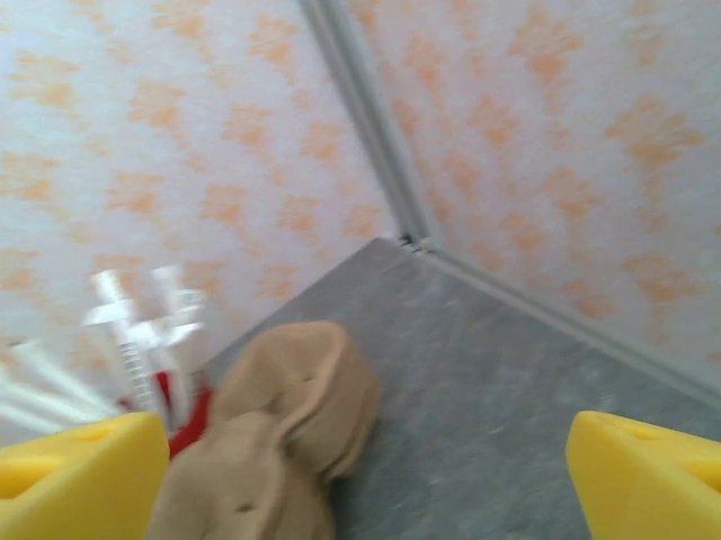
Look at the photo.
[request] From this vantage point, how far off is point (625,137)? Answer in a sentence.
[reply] The image puts point (625,137) at a depth of 288 mm.
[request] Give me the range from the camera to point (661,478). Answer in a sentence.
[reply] Along the camera's viewing axis, point (661,478) is 66 mm out.
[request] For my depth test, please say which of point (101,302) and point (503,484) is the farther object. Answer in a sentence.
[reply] Comparing point (503,484) and point (101,302), the more distant object is point (101,302).
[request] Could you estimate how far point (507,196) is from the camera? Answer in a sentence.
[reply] Point (507,196) is at a depth of 437 mm.
